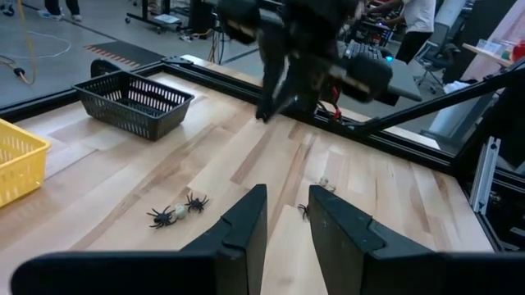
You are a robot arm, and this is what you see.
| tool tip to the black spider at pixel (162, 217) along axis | 164 mm. |
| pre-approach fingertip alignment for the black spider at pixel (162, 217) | Left 128 mm and down 122 mm. |
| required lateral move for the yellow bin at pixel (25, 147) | Left. |
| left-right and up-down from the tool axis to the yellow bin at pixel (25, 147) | Left 278 mm and down 43 mm. |
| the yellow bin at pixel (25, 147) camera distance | 293 mm. |
